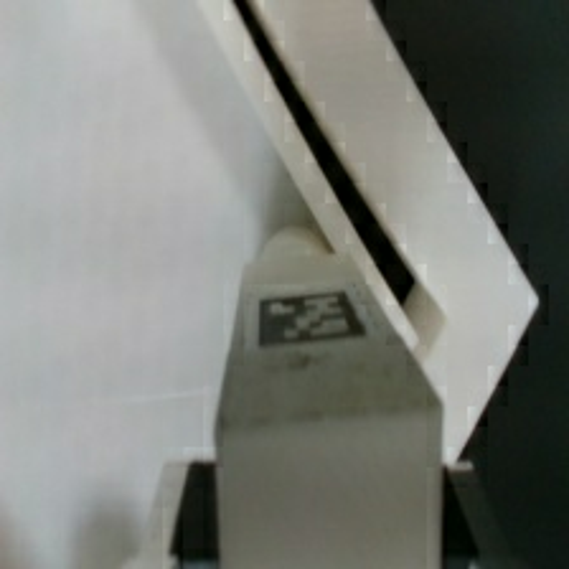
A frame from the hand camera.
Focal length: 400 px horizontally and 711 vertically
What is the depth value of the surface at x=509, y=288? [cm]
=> 11.8 cm or so.
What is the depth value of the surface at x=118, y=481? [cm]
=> 14.6 cm or so.
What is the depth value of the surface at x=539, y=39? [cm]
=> 13.3 cm or so.
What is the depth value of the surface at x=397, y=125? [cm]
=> 11.0 cm or so.
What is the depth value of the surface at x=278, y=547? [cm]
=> 5.9 cm or so.
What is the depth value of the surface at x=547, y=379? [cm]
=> 14.7 cm or so.
